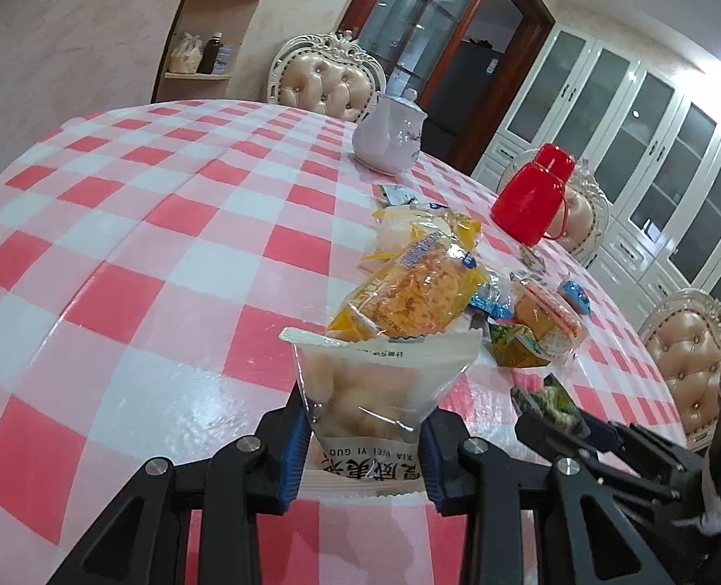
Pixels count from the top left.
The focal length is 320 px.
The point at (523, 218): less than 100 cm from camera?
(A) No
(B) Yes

(B) Yes

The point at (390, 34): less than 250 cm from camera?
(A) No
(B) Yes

(B) Yes

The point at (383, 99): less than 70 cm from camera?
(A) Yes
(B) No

(A) Yes

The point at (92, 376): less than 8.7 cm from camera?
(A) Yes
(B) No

(B) No

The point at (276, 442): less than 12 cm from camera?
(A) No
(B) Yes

(B) Yes

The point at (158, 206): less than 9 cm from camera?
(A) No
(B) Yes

(A) No

